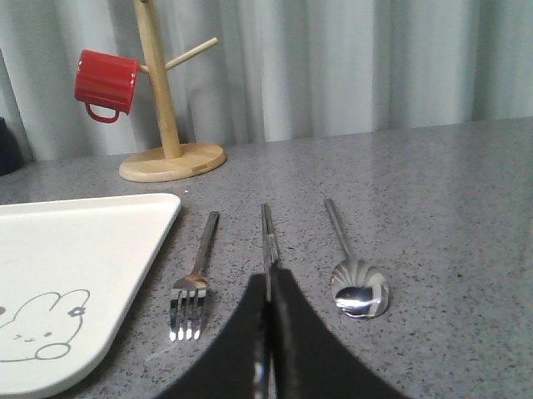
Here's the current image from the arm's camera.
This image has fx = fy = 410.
Measured against the claw, the spoon located at column 360, row 287 lies right.
Measured sideways from the fingers, the position of the fork handle located at column 213, row 216 is 5.6 centimeters to the left.
Relative to the camera, the slim handle located at column 328, row 203 sits at a depth of 41.6 centimeters.
For alignment with the slim handle located at column 328, row 203, the direction of travel is right.
